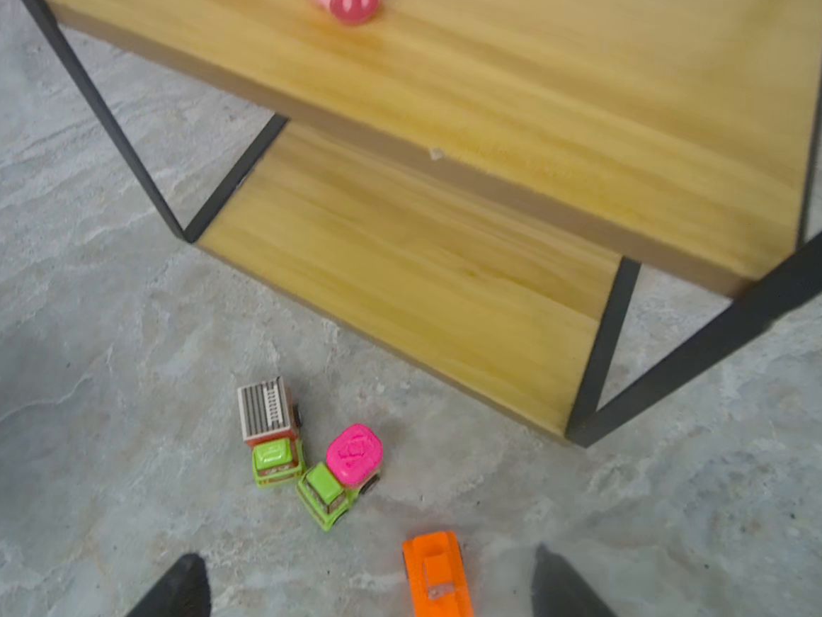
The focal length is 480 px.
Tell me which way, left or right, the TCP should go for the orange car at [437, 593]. Right
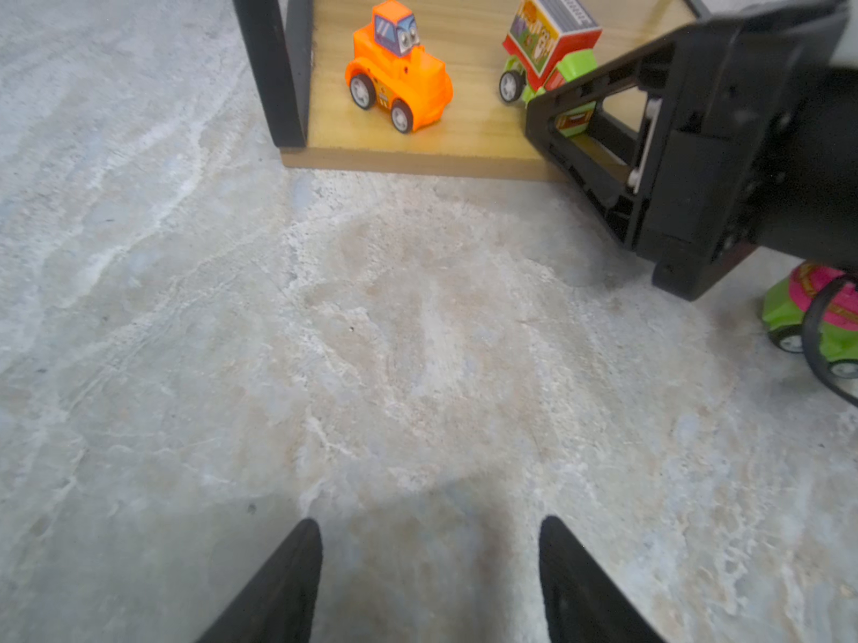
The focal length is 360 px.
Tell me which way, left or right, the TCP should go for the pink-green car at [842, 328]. Right
